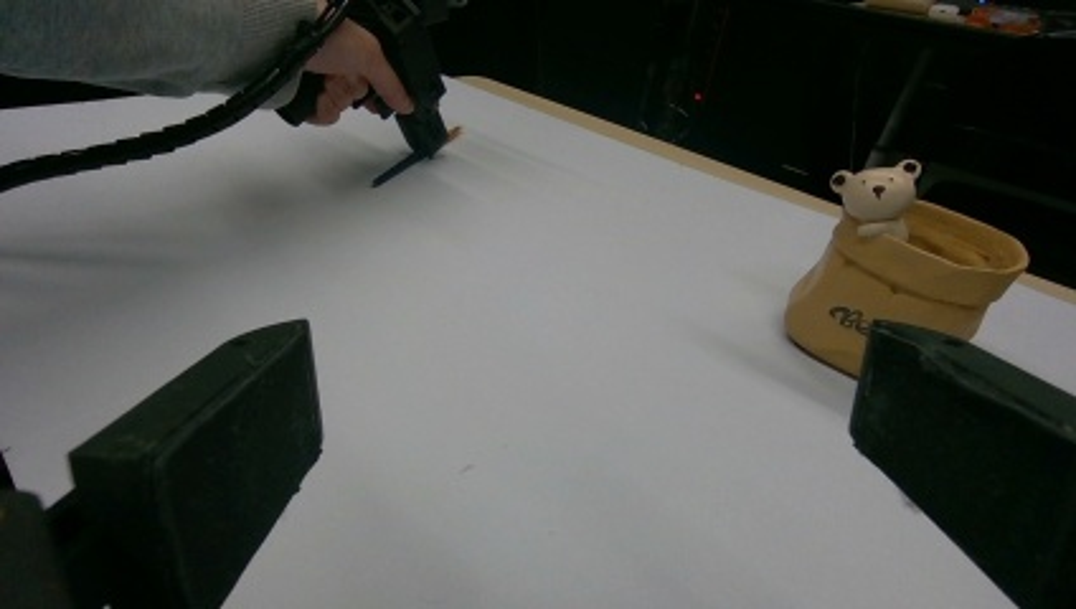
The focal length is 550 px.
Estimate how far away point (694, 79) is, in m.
2.11
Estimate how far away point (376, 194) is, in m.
0.41
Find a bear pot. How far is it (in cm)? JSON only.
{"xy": [909, 288], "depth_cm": 24.8}
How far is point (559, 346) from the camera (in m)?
0.28
